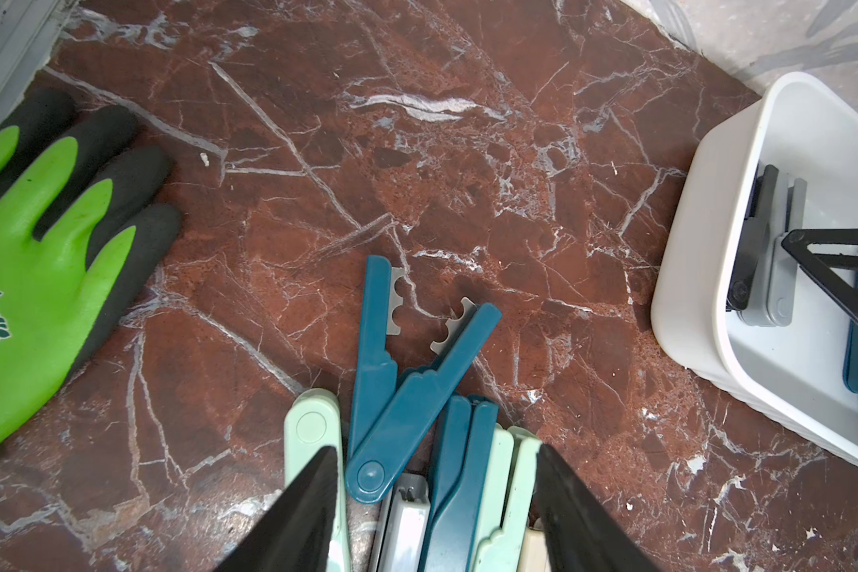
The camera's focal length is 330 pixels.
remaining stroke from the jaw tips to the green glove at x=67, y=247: 10 cm.
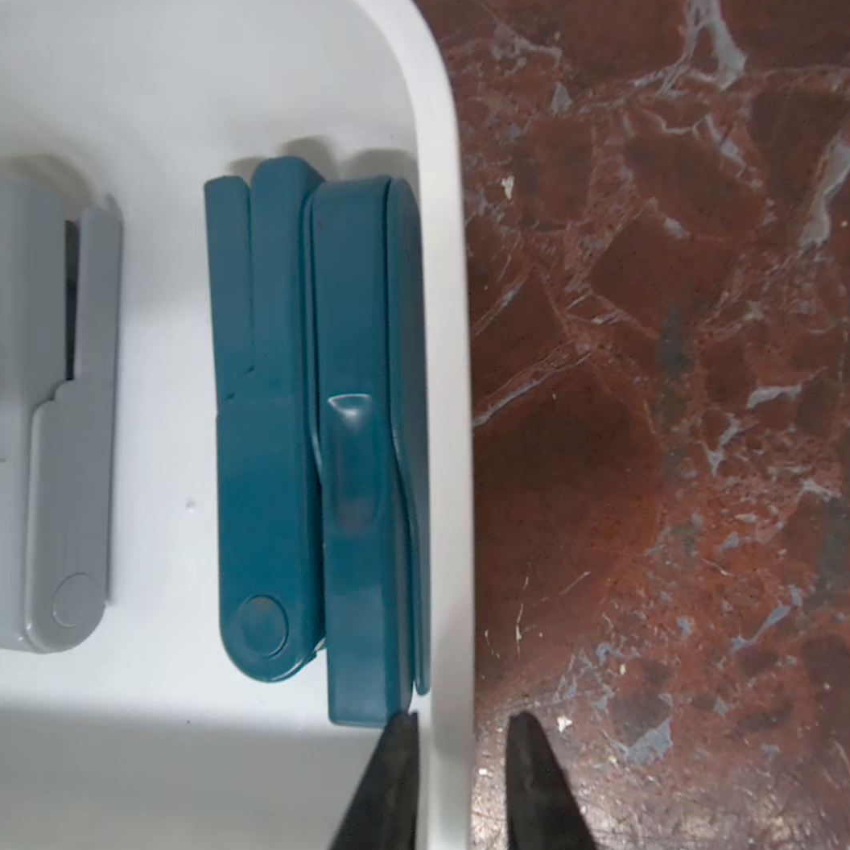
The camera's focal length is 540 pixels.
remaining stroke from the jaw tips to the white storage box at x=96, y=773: 6 cm.
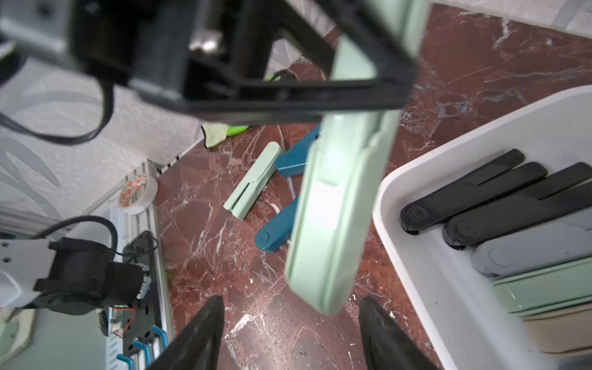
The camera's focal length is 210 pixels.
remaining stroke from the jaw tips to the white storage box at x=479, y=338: 6 cm.
